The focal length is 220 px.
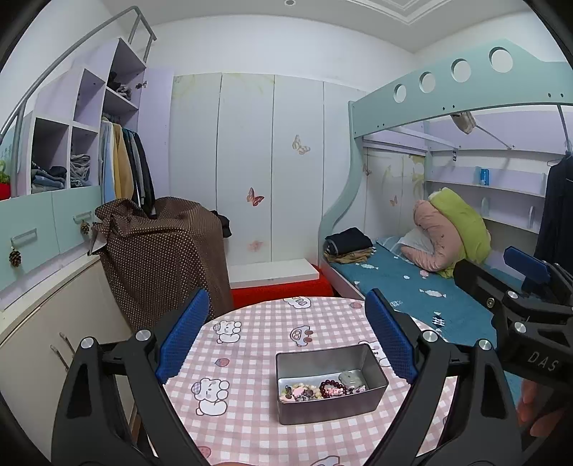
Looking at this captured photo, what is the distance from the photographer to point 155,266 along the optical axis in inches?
30.11

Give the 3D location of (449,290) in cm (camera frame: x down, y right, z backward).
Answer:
(35.4, 95.8, -99.6)

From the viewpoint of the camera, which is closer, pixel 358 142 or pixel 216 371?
pixel 216 371

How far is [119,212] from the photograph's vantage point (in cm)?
84.5

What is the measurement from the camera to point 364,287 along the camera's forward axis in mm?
1157

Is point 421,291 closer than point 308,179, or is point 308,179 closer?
point 421,291

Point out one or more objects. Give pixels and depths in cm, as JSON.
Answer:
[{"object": "grey metal tin", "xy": [332, 404], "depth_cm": 20.5}, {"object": "pink checked cloth", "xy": [258, 344], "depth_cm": 39.3}]

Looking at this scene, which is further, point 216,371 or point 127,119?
point 127,119

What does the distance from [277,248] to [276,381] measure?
1384 millimetres

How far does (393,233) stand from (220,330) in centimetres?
185.0

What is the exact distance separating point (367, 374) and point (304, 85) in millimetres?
1788

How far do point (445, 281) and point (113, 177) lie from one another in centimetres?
198.2

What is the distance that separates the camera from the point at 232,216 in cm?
155.1

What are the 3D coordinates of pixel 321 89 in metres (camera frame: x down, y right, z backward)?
(-1.122, 0.272, -1.475)

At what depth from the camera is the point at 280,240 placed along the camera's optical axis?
166.9cm

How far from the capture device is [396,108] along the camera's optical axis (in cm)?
103.1

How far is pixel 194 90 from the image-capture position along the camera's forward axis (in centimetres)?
127.1

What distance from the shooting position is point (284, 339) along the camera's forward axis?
409 mm
